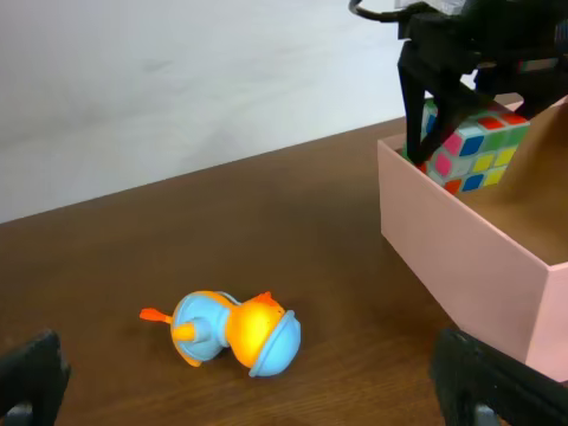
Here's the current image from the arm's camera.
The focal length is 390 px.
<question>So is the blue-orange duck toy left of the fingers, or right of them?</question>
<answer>left</answer>
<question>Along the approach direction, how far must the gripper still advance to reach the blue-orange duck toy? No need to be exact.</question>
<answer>143 millimeters</answer>
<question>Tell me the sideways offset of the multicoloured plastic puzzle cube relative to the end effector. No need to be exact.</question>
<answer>right: 161 millimeters</answer>
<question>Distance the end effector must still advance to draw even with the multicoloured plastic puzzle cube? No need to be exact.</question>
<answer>202 millimeters</answer>
